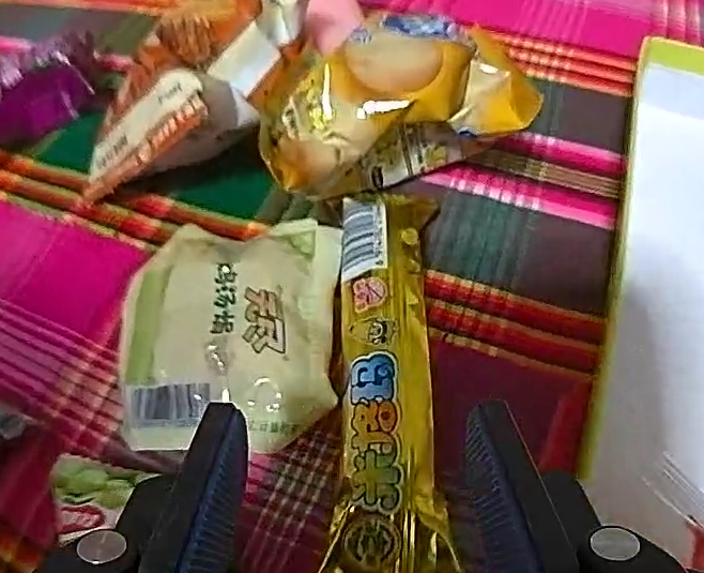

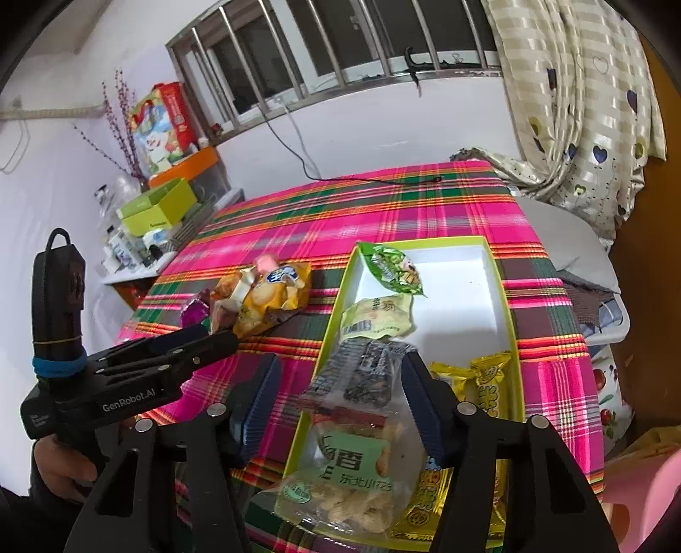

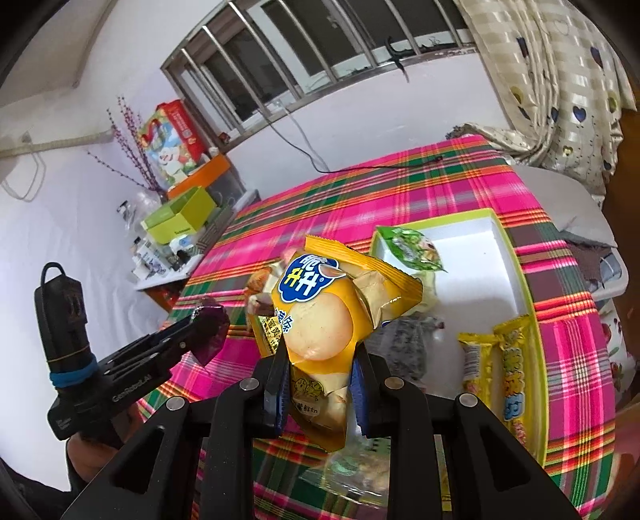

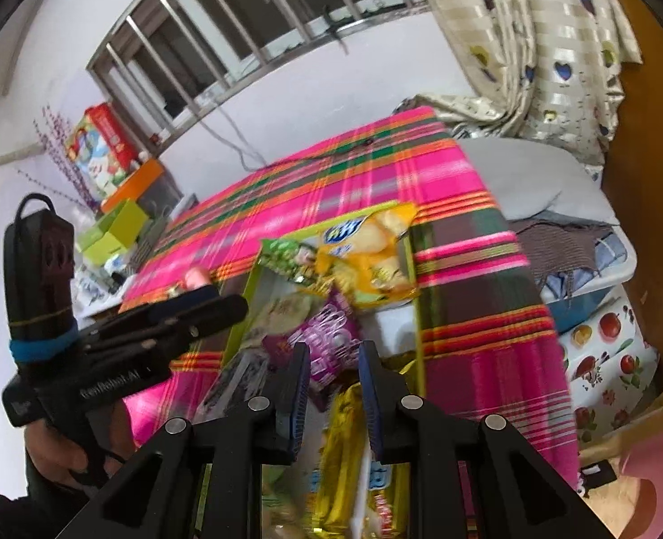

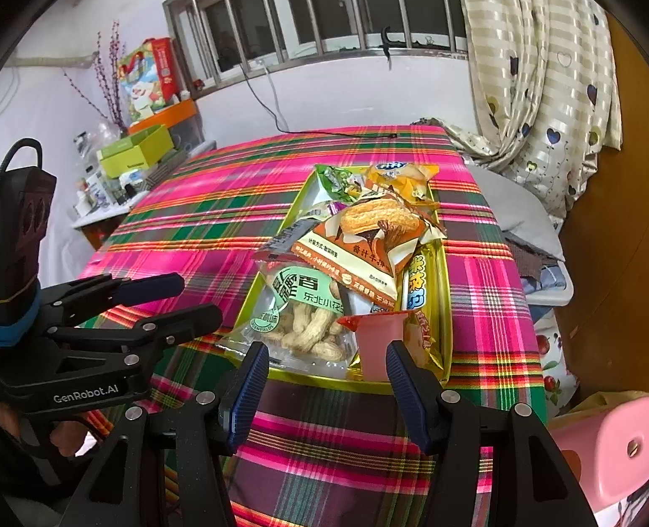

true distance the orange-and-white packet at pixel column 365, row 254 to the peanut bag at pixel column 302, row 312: 5.4 centimeters
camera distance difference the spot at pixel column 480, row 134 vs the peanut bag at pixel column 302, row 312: 50.0 centimeters
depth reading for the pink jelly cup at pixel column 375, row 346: 13.9 centimeters
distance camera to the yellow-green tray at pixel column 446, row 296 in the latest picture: 16.6 centimeters
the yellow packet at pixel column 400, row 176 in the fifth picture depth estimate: 25.1 centimeters
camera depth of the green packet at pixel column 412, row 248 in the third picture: 23.6 centimeters
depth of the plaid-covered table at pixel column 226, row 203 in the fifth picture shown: 40.8 centimeters
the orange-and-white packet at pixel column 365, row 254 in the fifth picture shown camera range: 16.1 centimeters
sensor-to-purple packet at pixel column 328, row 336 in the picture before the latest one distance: 16.1 centimeters
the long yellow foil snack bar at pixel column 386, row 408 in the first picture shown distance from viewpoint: 15.7 centimeters
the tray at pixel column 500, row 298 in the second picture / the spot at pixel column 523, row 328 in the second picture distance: 3.9 centimeters
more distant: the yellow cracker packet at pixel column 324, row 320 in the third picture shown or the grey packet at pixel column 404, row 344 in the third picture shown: the grey packet
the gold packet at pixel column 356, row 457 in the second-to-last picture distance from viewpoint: 12.7 centimeters
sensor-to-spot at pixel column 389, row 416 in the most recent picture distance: 14.7 centimeters
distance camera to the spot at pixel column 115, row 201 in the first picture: 23.9 centimeters
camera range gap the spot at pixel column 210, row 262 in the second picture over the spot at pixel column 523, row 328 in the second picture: 29.3 centimeters
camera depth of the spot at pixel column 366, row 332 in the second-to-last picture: 20.2 centimeters
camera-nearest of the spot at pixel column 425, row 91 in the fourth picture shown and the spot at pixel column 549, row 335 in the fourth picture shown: the spot at pixel column 549, row 335 in the fourth picture shown
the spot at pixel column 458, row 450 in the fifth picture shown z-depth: 4.7 centimeters
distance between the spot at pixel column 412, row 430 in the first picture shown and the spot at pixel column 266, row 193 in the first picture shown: 11.5 centimeters
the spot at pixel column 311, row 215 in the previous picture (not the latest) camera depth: 35.8 centimeters
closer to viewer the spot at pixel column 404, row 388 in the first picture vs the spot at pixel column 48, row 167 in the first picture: the spot at pixel column 404, row 388 in the first picture
